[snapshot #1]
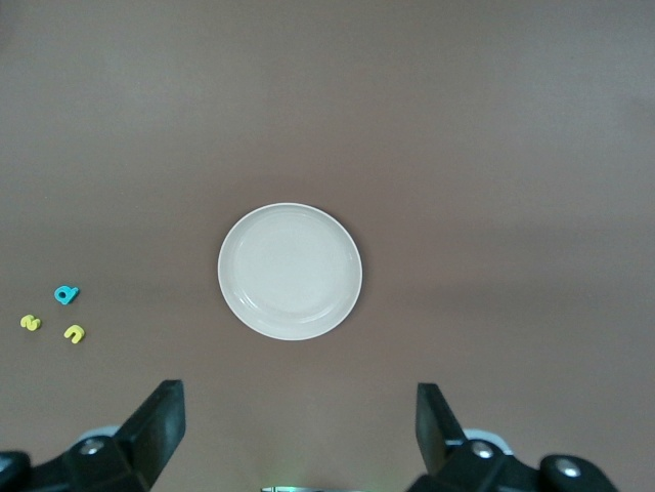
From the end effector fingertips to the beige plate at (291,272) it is 0.40 m.
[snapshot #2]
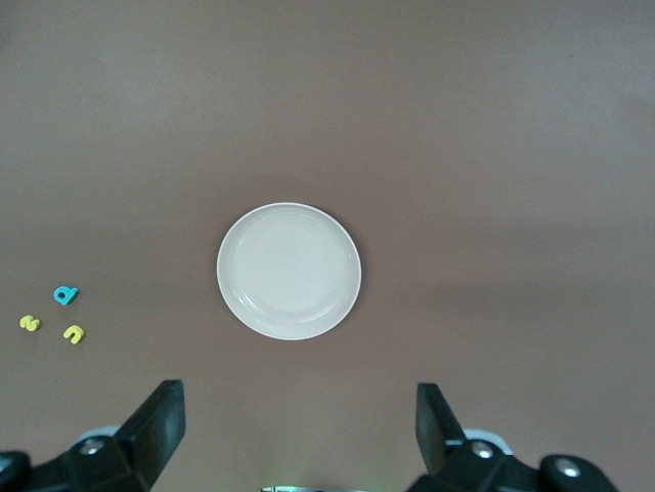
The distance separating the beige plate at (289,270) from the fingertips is 0.40 m.
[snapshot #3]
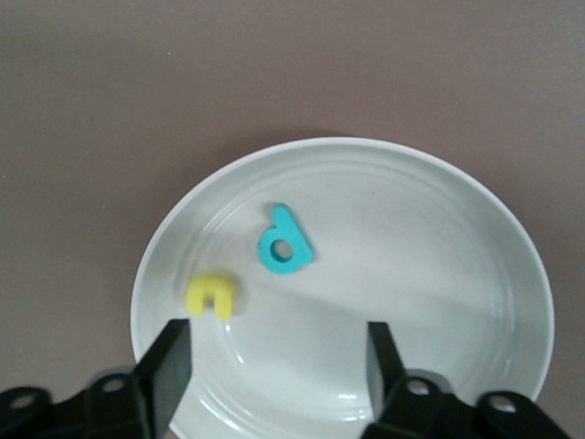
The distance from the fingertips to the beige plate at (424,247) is 0.09 m.
